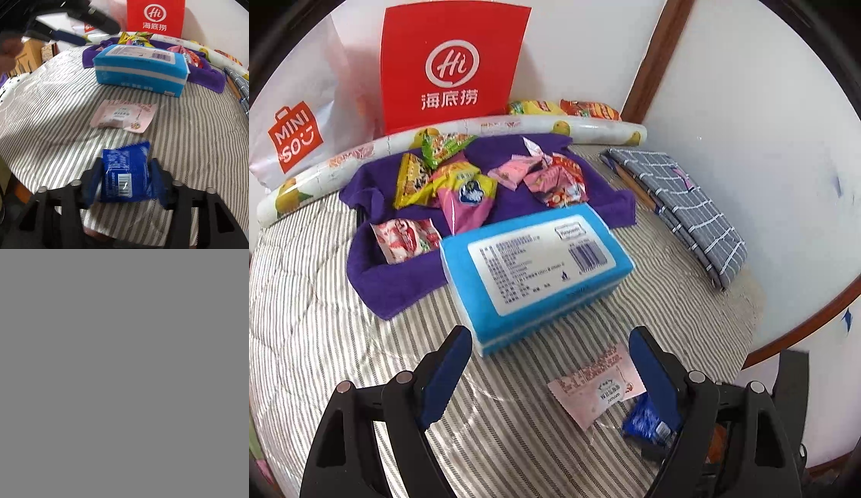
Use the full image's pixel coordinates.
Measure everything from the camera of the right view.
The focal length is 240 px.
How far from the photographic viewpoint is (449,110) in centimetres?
30.5

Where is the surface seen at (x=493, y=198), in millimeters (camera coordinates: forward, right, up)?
(261, -67, 80)

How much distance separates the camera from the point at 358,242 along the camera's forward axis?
0.17 meters

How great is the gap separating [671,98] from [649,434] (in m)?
0.81

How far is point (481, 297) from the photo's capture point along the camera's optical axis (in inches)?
6.18

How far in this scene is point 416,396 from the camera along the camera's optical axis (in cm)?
6.1

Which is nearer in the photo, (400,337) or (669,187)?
(400,337)

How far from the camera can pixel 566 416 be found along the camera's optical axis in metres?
0.17

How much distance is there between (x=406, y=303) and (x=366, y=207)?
134 mm

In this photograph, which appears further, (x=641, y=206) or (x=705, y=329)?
(x=641, y=206)

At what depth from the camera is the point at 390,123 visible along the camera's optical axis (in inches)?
10.28

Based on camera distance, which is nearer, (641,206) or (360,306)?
(360,306)

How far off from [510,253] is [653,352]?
130 mm

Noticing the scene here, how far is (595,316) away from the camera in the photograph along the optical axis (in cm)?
23.7

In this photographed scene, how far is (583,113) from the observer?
499 mm

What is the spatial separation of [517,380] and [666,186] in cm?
42.5

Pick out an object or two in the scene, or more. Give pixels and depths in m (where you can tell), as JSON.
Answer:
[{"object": "folded grey checked cloth", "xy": [689, 203], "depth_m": 0.415}, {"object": "white Miniso bag", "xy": [295, 135]}, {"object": "fruit-print roll", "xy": [593, 128], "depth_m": 0.440}, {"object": "purple towel", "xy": [402, 283], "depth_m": 0.177}, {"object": "blue tissue pack", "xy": [534, 260], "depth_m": 0.185}, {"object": "red Hi paper bag", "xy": [452, 65]}]

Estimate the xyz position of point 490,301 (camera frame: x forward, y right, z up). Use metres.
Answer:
(0.158, -0.042, -0.024)
